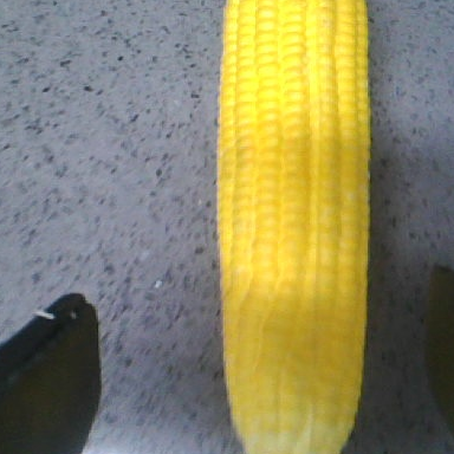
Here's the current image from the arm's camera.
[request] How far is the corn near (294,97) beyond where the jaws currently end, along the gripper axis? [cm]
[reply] 7.6
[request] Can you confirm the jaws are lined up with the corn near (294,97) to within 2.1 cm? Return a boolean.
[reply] False
